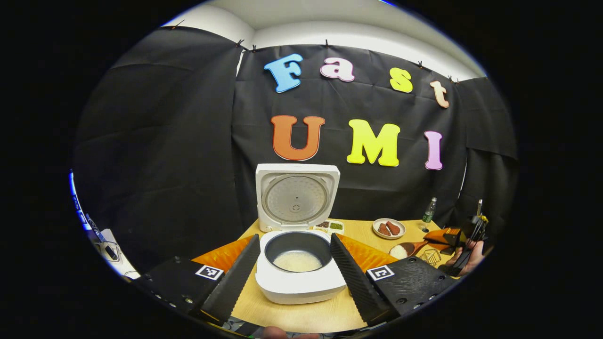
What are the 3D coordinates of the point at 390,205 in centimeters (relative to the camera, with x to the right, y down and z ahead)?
(56.2, 23.7, 79.9)

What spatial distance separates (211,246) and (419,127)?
5.057 feet

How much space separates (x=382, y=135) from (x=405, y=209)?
1.837ft

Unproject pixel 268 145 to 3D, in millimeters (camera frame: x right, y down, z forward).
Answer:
(-186, -170, 842)

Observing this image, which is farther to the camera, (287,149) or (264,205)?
(287,149)

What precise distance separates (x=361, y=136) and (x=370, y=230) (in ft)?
1.884

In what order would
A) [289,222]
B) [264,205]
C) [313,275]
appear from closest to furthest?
1. [313,275]
2. [264,205]
3. [289,222]

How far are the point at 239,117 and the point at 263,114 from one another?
14.4cm

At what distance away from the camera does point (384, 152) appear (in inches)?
30.34

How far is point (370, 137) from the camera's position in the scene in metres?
0.775

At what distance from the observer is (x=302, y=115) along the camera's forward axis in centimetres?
80.6

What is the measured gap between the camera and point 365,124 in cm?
76.6

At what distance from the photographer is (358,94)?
2.383 feet

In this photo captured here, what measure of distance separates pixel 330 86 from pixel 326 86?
0.023 m

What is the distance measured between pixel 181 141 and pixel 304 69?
83.3 centimetres

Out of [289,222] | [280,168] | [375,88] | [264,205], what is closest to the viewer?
[280,168]

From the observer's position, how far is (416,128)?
69.6cm

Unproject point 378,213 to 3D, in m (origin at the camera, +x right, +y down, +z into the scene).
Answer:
(0.483, 0.294, 0.821)

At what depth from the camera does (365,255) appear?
9.3cm

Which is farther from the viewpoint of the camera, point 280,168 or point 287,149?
point 287,149

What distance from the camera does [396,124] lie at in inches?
28.41

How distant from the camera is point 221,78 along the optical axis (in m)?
0.611

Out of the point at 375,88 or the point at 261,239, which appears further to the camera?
the point at 375,88
